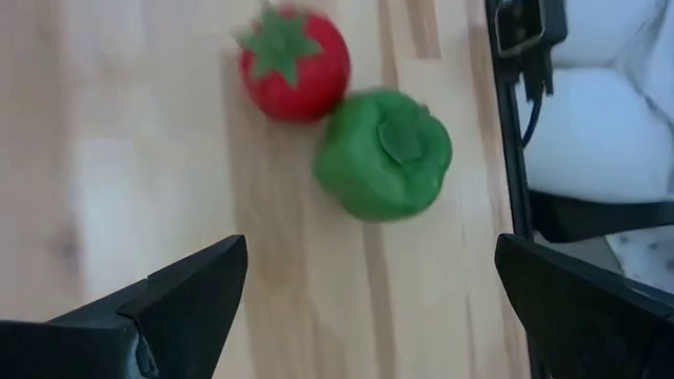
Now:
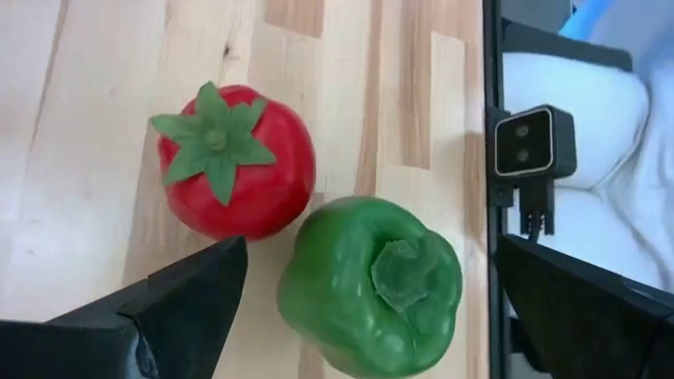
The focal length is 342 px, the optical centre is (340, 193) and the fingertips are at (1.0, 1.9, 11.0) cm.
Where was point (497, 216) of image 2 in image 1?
[506, 93]
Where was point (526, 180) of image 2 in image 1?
[527, 54]
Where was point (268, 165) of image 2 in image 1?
[318, 56]
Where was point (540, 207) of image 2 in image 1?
[540, 74]
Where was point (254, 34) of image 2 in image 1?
out of view
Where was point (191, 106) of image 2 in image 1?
[257, 25]
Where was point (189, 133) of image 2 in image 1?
[259, 43]
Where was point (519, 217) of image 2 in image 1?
[524, 88]
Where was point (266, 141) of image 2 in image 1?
[314, 39]
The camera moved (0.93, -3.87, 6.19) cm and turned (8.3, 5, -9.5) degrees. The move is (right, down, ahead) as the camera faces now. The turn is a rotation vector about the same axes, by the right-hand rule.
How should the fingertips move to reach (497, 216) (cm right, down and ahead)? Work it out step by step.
Match in image 1: (506, 93)
Lens distortion: small
With the camera's turn undone = (506, 93) rotated by (-8.3, -5, 9.5) degrees = (476, 172)
Disparity in y = 172 - 216 = -44 px
Pixels from centre = 172 - 193 = -21 px
Depth = (focal length · move down - pixels from centre · move ahead) / disparity = (342 · (-3.87) - (-21) · 6.19) / (-44) = (-1323.54 - (-129.99)) / (-44) = -1193.55 / (-44) = 27.1 cm
Right of the camera = (x - centre x) · depth / focal length = (497 - 340) · 27.1 / 342 = 12.4 cm
Down from the camera = (y - centre y) · depth / focal length = (216 - 193) · 27.1 / 342 = 1.8 cm
Offset = (right, down, depth) - fingertips = (12.4, 1.8, 27.1) - (1.0, 1.9, 11.0) = (11.4, -0.1, 16.1) cm
Between the fingers? no
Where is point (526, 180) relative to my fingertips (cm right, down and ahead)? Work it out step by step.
Match in image 1: (527, 54)
Lens distortion: small
With the camera's turn undone = (527, 54) rotated by (-8.3, -5, 9.5) degrees = (498, 140)
Disparity in y = 140 - 180 = -40 px
Pixels from centre = 140 - 193 = -53 px
Depth = (focal length · move down - pixels from centre · move ahead) / disparity = (342 · (-3.87) - (-53) · 6.19) / (-40) = (-1323.54 - (-328.07)) / (-40) = -995.47 / (-40) = 24.9 cm
Right of the camera = (x - centre x) · depth / focal length = (526 - 340) · 24.9 / 342 = 13.5 cm
Down from the camera = (y - centre y) · depth / focal length = (180 - 193) · 24.9 / 342 = -0.9 cm
Offset = (right, down, depth) - fingertips = (13.5, -0.9, 24.9) - (1.0, 1.9, 11.0) = (12.5, -2.8, 13.9) cm
Between the fingers? no
